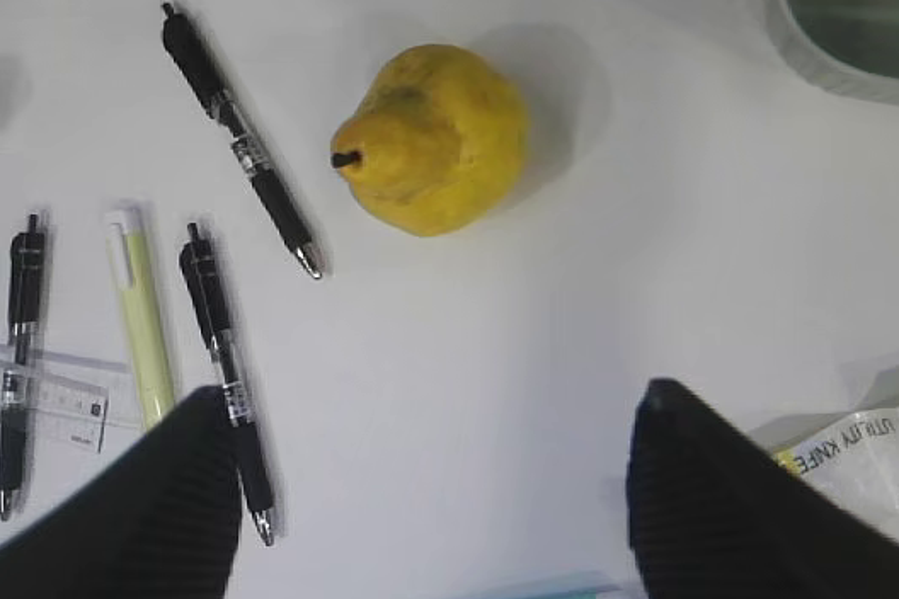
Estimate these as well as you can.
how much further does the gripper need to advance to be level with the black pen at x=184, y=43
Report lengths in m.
0.288
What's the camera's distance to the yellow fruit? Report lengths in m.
0.289
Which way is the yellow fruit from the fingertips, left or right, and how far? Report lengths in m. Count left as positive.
-0.004
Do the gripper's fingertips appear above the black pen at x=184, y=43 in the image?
no
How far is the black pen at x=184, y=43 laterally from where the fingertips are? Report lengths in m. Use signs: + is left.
+0.106
